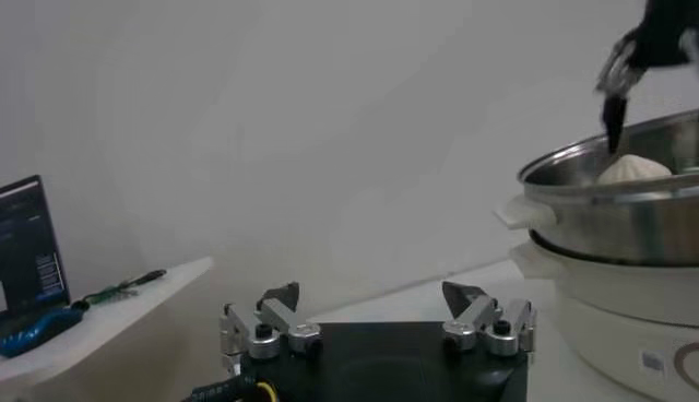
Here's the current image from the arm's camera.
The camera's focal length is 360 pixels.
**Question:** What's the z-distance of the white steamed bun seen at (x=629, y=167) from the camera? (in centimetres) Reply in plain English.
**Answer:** That's 41.4 cm.

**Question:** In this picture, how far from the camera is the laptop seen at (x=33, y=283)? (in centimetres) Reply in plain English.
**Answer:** The depth is 65.7 cm.

